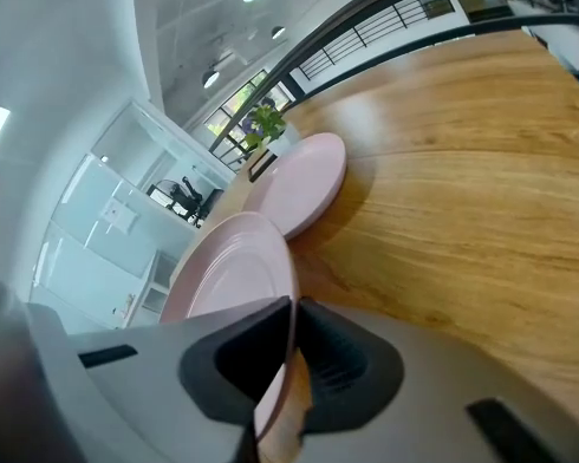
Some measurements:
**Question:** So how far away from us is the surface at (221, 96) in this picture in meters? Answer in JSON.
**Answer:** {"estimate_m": 3.98}

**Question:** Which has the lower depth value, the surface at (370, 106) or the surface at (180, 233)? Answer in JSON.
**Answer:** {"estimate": "surface at (370, 106)"}

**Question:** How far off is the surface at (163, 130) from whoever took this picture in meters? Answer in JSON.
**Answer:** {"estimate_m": 2.01}

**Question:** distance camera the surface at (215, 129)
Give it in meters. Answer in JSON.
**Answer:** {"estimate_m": 4.52}

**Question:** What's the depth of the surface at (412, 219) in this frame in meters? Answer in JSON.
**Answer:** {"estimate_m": 0.15}

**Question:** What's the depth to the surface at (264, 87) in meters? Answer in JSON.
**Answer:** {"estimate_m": 0.88}

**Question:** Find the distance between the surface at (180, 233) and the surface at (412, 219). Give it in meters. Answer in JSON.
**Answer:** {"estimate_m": 2.86}

